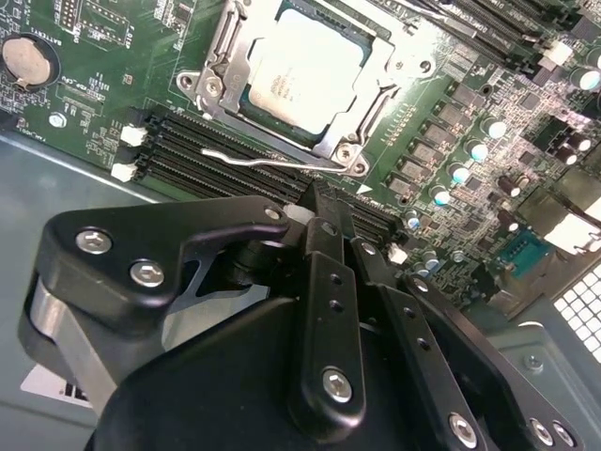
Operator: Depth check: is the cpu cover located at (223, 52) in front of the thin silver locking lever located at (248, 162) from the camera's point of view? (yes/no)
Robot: yes
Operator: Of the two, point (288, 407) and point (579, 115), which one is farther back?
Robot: point (579, 115)
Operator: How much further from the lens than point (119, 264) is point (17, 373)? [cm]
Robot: approximately 4 cm
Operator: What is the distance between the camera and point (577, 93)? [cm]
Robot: approximately 17 cm
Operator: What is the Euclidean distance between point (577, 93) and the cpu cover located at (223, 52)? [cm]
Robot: approximately 16 cm
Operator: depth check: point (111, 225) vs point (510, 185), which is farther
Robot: point (510, 185)
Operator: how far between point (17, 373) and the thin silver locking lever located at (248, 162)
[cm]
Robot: approximately 13 cm
